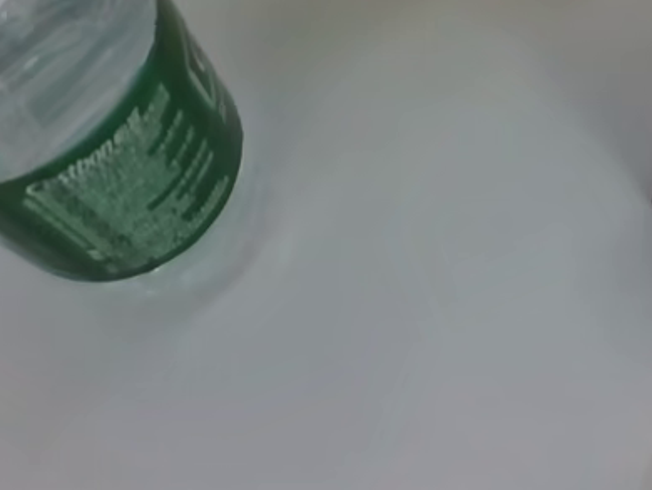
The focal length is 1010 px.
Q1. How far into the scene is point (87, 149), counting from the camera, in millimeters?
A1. 176

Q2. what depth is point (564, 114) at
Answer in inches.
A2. 10

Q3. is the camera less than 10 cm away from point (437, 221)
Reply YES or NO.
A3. NO

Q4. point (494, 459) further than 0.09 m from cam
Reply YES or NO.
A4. YES

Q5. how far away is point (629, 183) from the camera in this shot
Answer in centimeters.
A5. 23

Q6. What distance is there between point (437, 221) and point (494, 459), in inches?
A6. 2

